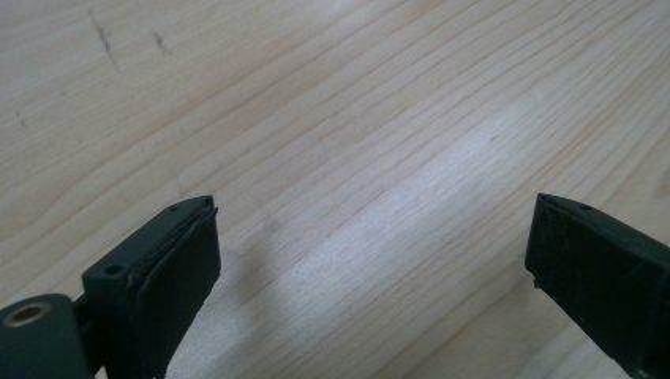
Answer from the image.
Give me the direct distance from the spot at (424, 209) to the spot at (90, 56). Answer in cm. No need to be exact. 16 cm
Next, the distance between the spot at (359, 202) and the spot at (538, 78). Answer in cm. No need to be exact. 9 cm
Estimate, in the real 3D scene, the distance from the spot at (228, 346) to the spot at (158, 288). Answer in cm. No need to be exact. 5 cm
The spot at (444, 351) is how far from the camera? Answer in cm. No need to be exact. 10 cm
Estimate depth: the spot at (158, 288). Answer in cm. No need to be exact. 7 cm
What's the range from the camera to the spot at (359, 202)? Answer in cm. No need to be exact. 12 cm
